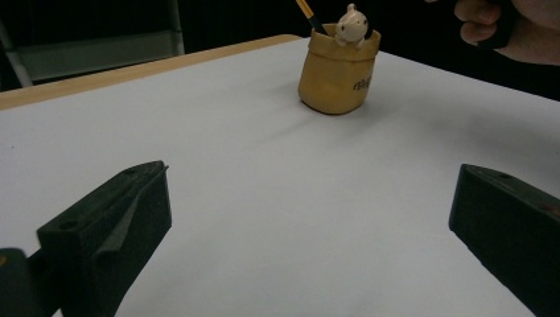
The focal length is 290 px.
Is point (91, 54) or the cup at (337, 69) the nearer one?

The cup at (337, 69).

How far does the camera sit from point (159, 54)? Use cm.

160.8cm.

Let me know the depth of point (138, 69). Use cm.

42.7cm.

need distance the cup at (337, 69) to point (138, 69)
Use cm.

30.8cm.

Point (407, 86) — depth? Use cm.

40.0cm.

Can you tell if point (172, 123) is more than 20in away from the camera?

No.

